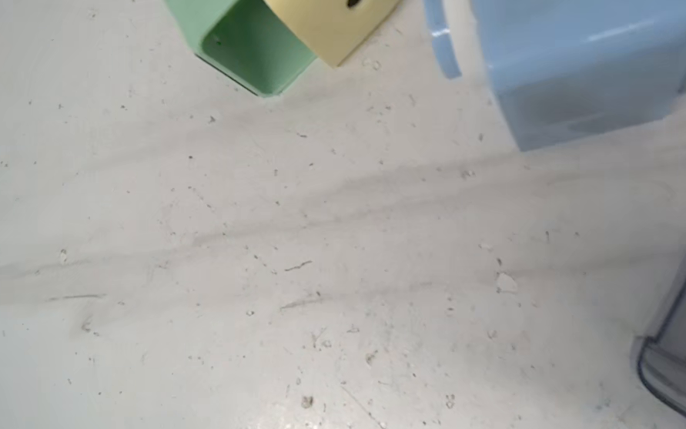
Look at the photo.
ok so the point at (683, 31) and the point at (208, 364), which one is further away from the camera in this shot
Of the point at (683, 31) and the point at (208, 364), the more remote from the camera is the point at (208, 364).

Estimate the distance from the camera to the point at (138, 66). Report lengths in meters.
The distance between the lens and the point at (138, 66) is 0.281 m.

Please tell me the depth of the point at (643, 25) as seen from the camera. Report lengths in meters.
From the lens, the point at (643, 25) is about 0.114 m away.

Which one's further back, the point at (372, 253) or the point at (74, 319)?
Of the point at (372, 253) and the point at (74, 319), the one farther from the camera is the point at (74, 319).

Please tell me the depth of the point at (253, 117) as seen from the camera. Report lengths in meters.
The point at (253, 117) lies at roughly 0.248 m from the camera.

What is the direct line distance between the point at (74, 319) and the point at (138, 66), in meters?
Measured in 3D, the distance from the point at (74, 319) to the point at (138, 66) is 0.126 m.

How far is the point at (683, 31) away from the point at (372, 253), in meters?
Between the point at (683, 31) and the point at (372, 253), the distance is 0.133 m.

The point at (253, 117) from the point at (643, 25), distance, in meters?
The distance separating the point at (253, 117) and the point at (643, 25) is roughly 0.173 m.

